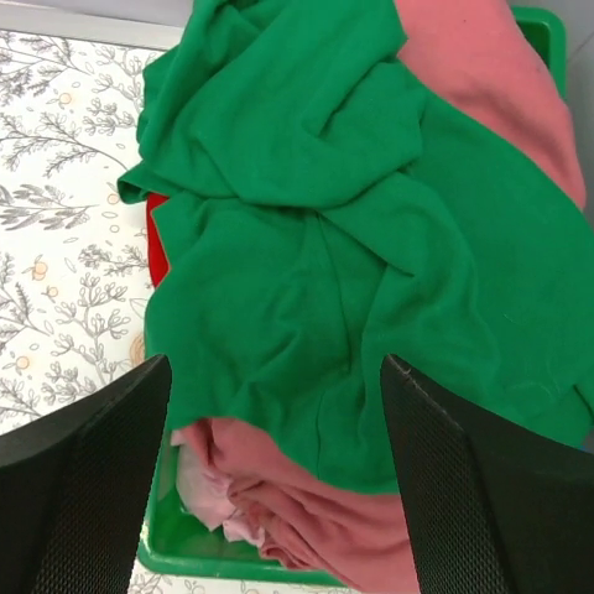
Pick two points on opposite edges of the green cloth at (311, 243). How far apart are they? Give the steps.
True span ≈ 19.4 cm
Opposite edges: (171, 270), (564, 195)
Apparent span = √((564 - 171)² + (270 - 195)²) = 400 px
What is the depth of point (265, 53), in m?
0.24
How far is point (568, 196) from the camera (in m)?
0.26
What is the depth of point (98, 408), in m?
0.10
